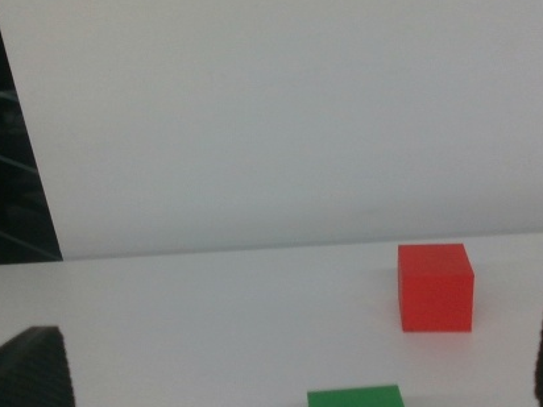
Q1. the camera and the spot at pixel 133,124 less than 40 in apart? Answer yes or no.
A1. yes

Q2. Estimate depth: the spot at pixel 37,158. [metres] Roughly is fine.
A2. 0.61 m from the camera.

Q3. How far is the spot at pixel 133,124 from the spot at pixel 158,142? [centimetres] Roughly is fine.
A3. I get 3 cm.

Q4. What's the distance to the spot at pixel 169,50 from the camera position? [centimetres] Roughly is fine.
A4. Around 56 cm.

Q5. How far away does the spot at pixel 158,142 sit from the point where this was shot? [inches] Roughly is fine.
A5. It's 23 in away.

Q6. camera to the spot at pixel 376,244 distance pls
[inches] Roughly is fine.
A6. Depth: 23 in.

